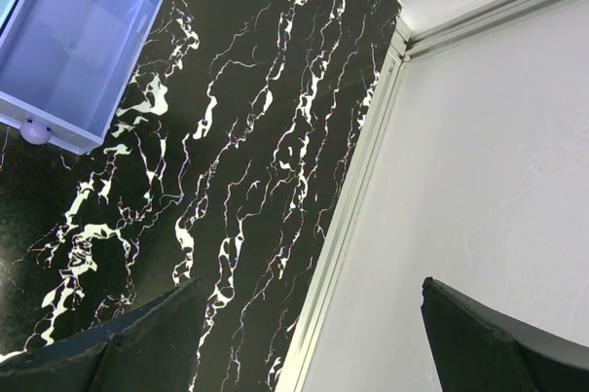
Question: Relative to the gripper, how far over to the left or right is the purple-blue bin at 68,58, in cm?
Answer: left by 20.7

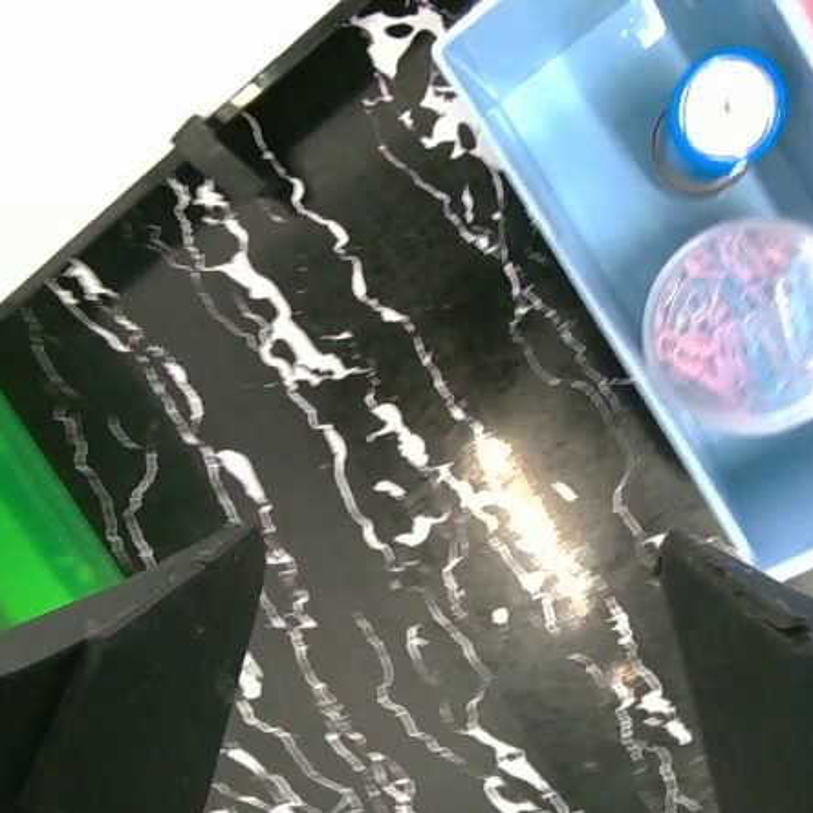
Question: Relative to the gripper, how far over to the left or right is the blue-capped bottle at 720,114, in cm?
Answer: right by 6.2

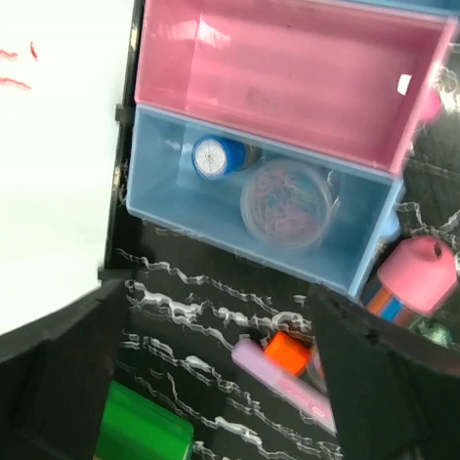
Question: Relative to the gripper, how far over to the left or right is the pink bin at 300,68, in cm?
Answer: right by 5.5

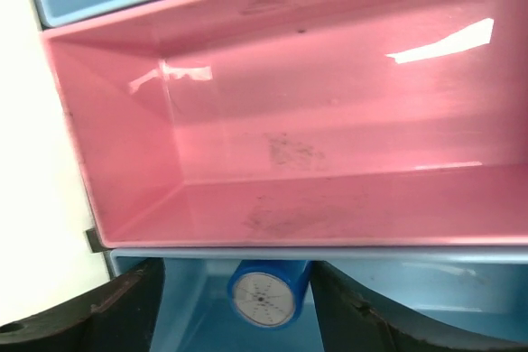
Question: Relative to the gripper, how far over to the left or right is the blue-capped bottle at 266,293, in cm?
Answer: right by 1.1

